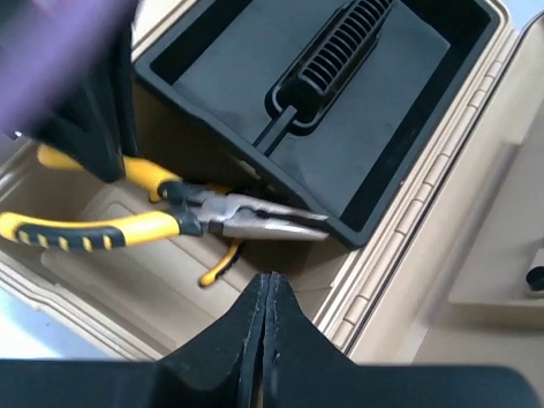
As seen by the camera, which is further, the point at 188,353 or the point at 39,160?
the point at 39,160

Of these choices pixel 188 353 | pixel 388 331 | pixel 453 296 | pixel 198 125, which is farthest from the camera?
pixel 198 125

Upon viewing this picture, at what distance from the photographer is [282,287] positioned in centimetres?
13.0

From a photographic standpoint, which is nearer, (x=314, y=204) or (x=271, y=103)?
(x=314, y=204)

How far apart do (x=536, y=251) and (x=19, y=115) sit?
0.27 metres

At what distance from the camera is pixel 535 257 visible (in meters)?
0.23

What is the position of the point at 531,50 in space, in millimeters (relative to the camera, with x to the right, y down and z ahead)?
(233, -138, 402)

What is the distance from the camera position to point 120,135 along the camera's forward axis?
0.802ft

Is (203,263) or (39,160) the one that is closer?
(39,160)

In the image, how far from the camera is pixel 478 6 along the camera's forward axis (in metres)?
0.42

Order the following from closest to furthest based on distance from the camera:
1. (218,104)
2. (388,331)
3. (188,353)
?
(188,353) < (388,331) < (218,104)

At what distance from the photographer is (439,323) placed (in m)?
0.29

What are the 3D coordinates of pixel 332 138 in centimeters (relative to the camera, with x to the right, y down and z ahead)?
(5.3, -5.6, 39.4)

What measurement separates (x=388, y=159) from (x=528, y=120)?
4.78 inches

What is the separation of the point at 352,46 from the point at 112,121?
0.22 metres

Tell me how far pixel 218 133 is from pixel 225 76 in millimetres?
84

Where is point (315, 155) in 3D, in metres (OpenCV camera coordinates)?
(0.037, -0.041, 0.385)

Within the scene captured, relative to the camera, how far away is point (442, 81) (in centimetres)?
41.0

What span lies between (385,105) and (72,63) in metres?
0.30

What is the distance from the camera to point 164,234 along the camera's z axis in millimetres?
232

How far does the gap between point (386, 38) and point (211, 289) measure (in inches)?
11.78

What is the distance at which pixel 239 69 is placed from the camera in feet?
1.26

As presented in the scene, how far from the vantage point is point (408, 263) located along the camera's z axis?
0.31 m
